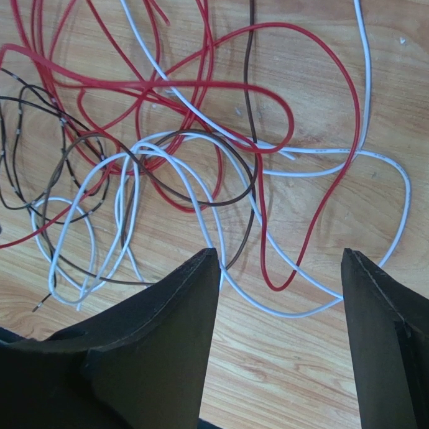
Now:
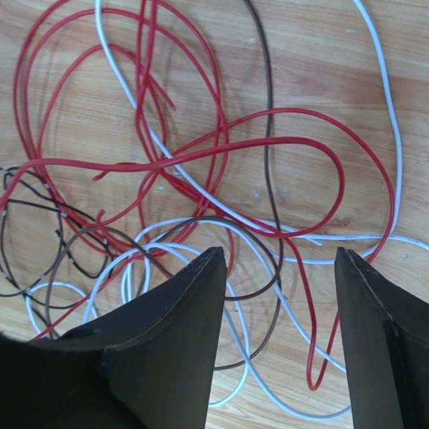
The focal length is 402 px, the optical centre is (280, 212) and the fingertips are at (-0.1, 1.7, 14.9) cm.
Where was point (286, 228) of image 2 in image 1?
[264, 145]
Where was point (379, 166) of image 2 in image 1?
[349, 83]
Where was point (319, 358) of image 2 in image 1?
[290, 268]
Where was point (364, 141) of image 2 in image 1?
[336, 56]
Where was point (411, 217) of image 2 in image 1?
[379, 133]
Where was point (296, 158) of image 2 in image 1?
[275, 75]
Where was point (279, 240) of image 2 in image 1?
[256, 154]
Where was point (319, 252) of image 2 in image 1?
[293, 167]
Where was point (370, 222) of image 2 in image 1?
[340, 139]
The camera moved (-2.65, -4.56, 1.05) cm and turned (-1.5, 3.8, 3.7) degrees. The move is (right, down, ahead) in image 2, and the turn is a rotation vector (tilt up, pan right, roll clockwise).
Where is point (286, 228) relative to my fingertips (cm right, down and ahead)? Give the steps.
In image 1: (264, 145)
Lens distortion: small
Corrected for the turn = (264, 145) rotated by (1.5, -3.8, -3.7) degrees = (232, 136)
Disparity in y = 136 - 228 = -92 px
Pixels from centre = 136 - 212 = -76 px
Depth = (focal length × move down - pixels from centre × move ahead) / disparity = (402 × (-4.56) - (-76) × 1.05) / (-92) = (-1833.12 - (-79.8)) / (-92) = -1753.32 / (-92) = 19.1 cm
Right of the camera = (x - centre x) × depth / focal length = (286 - 280) × 19.1 / 402 = 0.3 cm
Down from the camera = (y - centre y) × depth / focal length = (228 - 212) × 19.1 / 402 = 0.8 cm
From the fingertips = (right, down, depth) - fingertips = (0.3, 0.8, 19.1) - (-0.1, 1.7, 14.9) = (0.4, -0.9, 4.2) cm
Between the fingers? no
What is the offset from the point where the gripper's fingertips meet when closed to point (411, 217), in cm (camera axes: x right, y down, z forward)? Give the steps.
In image 1: (379, 133)
Lens distortion: small
Corrected for the turn = (379, 133) rotated by (1.5, -3.8, -3.7) degrees = (346, 118)
Disparity in y = 118 - 217 = -99 px
Pixels from centre = 118 - 212 = -94 px
Depth = (focal length × move down - pixels from centre × move ahead) / disparity = (402 × (-4.56) - (-94) × 1.05) / (-99) = (-1833.12 - (-98.7)) / (-99) = -1734.42 / (-99) = 17.5 cm
Right of the camera = (x - centre x) × depth / focal length = (411 - 280) × 17.5 / 402 = 5.7 cm
Down from the camera = (y - centre y) × depth / focal length = (217 - 212) × 17.5 / 402 = 0.2 cm
From the fingertips = (right, down, depth) - fingertips = (5.7, 0.2, 17.5) - (-0.1, 1.7, 14.9) = (5.8, -1.5, 2.6) cm
Between the fingers? no
